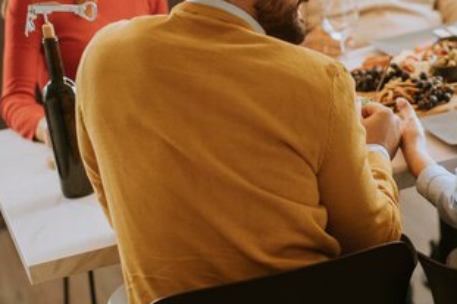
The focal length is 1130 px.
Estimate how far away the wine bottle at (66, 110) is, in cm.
214.5
